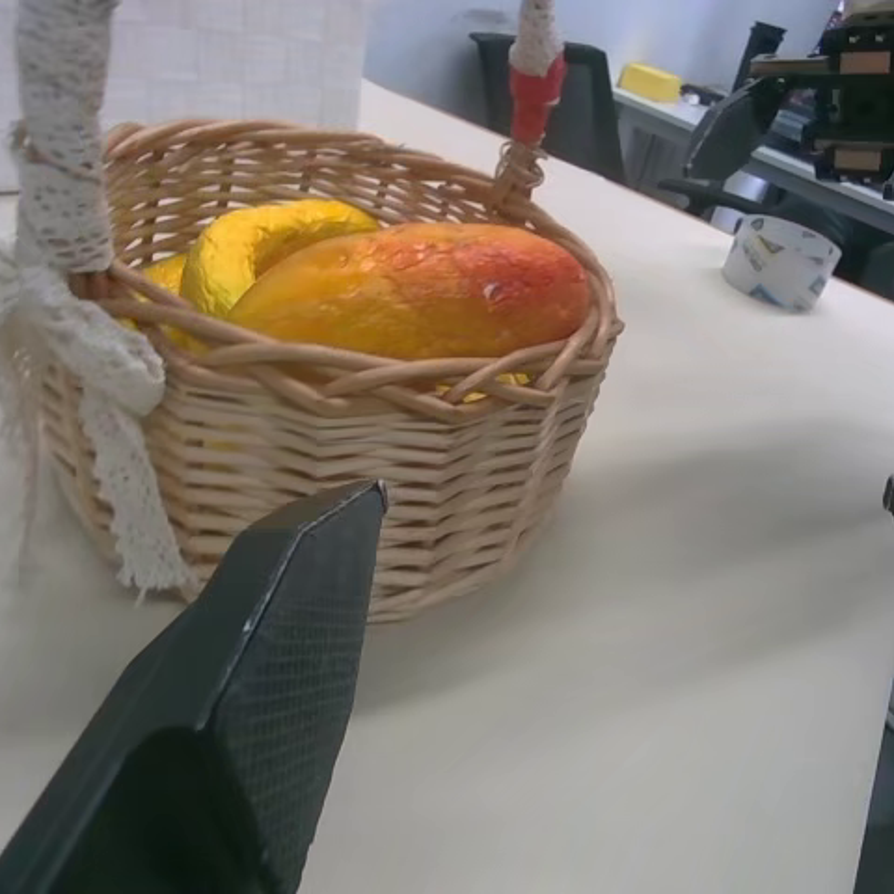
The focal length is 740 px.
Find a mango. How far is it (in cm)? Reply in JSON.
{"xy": [418, 291], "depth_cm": 20.9}
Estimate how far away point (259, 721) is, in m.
0.061
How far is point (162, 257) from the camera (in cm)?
27.7
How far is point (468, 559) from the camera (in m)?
0.226
